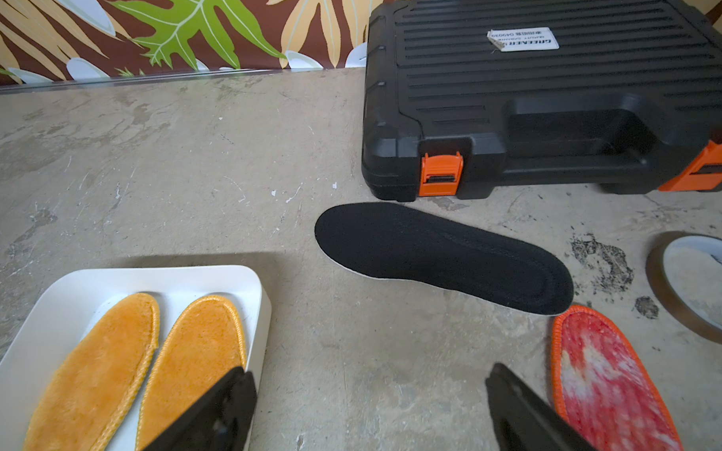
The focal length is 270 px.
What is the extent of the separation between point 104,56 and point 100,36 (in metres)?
0.039

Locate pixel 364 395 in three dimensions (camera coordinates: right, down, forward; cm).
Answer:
(0.3, 12.3, 20.6)

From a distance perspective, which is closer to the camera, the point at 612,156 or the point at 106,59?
the point at 612,156

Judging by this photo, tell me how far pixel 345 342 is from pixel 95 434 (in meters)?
0.182

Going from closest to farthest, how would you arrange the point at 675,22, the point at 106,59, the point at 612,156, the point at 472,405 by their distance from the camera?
the point at 472,405 → the point at 612,156 → the point at 675,22 → the point at 106,59

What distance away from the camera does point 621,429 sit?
0.181 m

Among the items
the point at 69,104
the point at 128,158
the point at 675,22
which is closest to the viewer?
the point at 675,22

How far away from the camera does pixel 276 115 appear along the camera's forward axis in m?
0.382

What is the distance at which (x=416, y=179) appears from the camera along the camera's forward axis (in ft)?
0.812

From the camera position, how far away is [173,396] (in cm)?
20.2

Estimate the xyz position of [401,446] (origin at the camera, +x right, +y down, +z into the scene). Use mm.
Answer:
(29, 147, 189)

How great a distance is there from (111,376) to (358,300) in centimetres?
19.9

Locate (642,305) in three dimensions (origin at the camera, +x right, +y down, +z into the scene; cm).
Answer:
(24.3, 6.5, 22.5)

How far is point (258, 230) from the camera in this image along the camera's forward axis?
0.948 feet

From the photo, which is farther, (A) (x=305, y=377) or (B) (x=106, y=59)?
(B) (x=106, y=59)

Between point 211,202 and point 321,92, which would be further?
point 321,92

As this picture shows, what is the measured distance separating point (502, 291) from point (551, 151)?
0.465 ft

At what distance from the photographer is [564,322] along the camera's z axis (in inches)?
8.48

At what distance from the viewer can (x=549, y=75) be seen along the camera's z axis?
25.3 centimetres

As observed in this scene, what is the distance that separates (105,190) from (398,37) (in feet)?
1.293

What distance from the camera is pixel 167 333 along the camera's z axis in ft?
0.770

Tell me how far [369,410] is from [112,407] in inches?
7.41

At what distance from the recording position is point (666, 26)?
27.3cm
